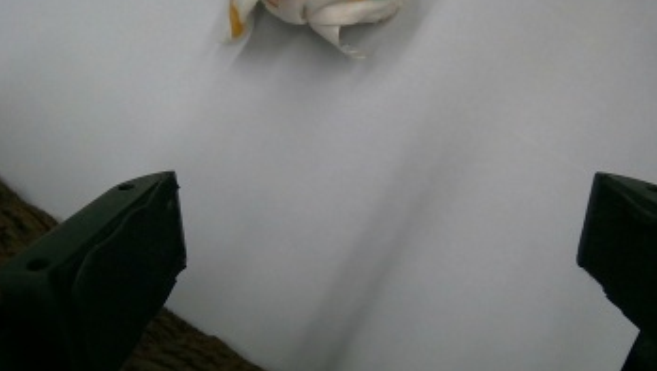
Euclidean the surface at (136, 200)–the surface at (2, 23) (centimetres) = 22.5
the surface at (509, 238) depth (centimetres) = 19.0
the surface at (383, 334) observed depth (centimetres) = 18.9
